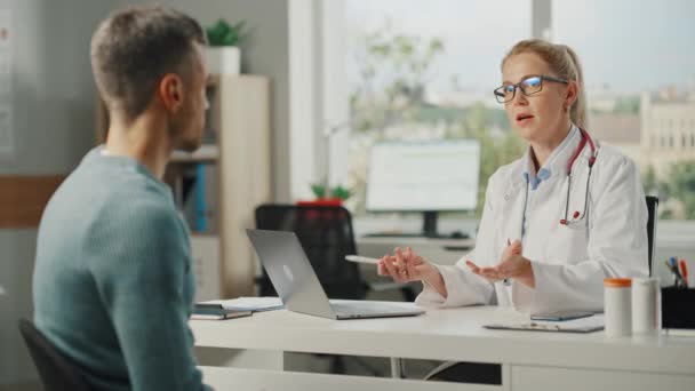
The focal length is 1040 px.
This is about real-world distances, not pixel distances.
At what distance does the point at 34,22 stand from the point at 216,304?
3056 millimetres

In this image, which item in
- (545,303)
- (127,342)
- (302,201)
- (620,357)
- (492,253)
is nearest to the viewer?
(127,342)

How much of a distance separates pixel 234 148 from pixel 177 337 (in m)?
3.47

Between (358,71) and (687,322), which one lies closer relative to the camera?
(687,322)

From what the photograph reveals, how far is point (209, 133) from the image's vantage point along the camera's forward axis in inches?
195

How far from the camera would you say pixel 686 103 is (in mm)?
4641

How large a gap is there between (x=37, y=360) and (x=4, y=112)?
3759mm

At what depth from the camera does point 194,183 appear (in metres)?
4.95

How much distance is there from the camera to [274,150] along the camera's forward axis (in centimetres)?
507

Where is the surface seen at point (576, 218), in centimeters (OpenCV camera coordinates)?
(57, 6, 260)

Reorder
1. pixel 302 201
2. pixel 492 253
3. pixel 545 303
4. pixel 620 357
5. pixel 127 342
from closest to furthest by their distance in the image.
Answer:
1. pixel 127 342
2. pixel 620 357
3. pixel 545 303
4. pixel 492 253
5. pixel 302 201

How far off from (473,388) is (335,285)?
7.42ft

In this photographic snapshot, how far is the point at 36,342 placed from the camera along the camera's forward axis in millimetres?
1426

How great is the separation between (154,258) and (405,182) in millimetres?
3571

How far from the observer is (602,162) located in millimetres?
2619

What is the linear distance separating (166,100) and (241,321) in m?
0.89

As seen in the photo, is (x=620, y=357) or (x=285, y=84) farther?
(x=285, y=84)

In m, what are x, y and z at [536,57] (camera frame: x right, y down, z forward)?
(0.50, -0.36, 2.74)

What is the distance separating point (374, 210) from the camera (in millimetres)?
4922

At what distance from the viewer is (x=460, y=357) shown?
6.73 ft

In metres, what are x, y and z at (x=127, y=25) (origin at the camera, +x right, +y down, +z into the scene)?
(-0.32, -0.24, 1.49)

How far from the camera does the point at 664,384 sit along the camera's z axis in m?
1.91

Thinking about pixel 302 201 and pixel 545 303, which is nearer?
pixel 545 303
